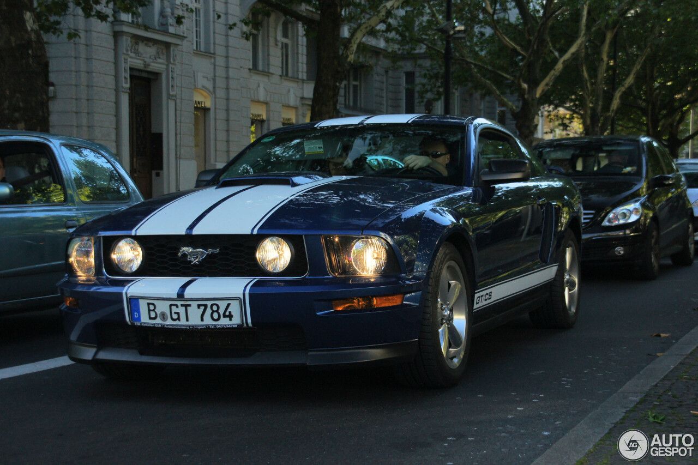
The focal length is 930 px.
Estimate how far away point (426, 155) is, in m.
5.71
